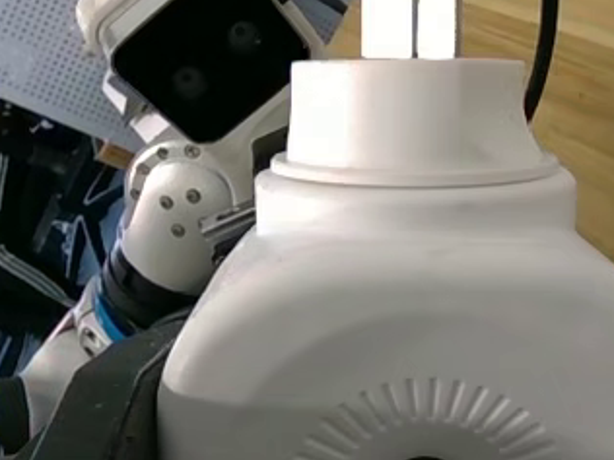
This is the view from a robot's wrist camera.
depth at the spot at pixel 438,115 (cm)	7.5
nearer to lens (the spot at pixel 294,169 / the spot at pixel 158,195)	spot at pixel 294,169
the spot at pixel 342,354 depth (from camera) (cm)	7.2
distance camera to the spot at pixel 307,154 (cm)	8.2
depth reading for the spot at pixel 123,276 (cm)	33.3
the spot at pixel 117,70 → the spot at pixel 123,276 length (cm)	15.5
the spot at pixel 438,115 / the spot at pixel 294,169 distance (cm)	1.6
